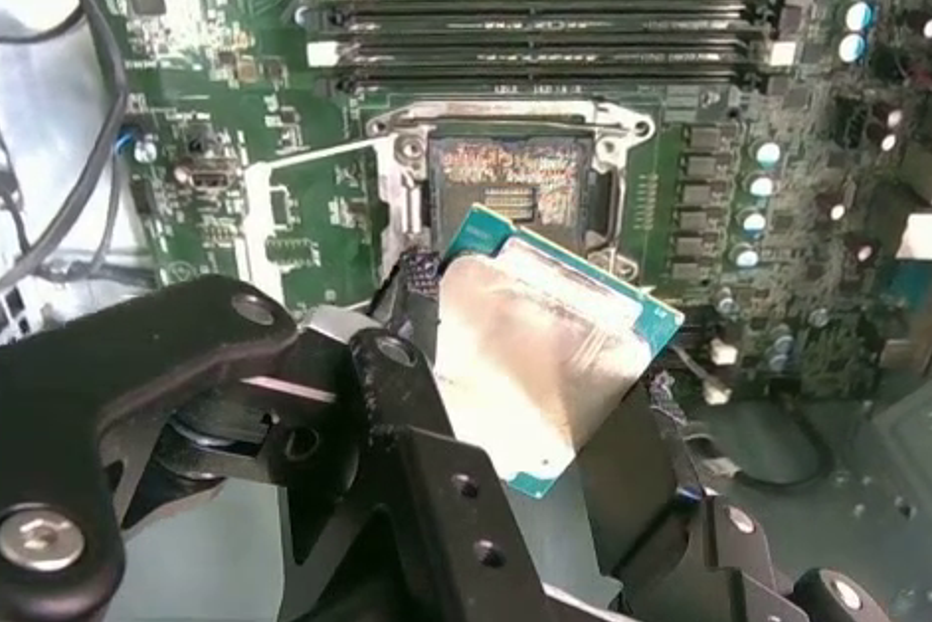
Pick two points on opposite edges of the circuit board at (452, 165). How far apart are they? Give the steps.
Real size ≈ 28.3 cm
Endpoints: (131, 165), (899, 165)
Size in pixels = 899 - 131 = 768 px
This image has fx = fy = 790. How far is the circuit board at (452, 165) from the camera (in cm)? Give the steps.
Depth = focal length · real size / size in pixels = 790 · 28.3 / 768 = 29.1 cm
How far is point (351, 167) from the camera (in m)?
0.291
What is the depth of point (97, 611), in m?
0.060
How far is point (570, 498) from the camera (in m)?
0.303
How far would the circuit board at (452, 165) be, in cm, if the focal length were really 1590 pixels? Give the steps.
Depth = focal length · real size / size in pixels = 1590 · 28.3 / 768 = 58.6 cm
